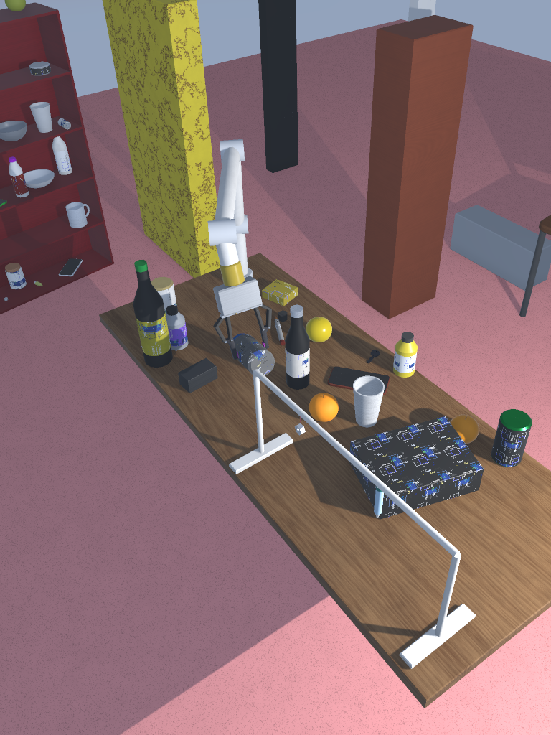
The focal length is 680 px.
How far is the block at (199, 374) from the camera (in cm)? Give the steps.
True size ≈ 9.8 cm
Edge pixels: (181, 384), (215, 366)
Size in the image = √((215 - 181)² + (384 - 366)²) = 38 px
Depth = focal length · true size / size in the image = 680 · 9.8 / 38 = 175.4 cm
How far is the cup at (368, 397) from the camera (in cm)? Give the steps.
True size ≈ 11.9 cm
Edge pixels: (368, 376), (368, 426)
Size in the image = 426 - 376 = 50 px
Depth = focal length · true size / size in the image = 680 · 11.9 / 50 = 161.8 cm
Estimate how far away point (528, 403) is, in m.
2.648
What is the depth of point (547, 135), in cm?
459.8
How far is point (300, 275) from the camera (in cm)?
339.3
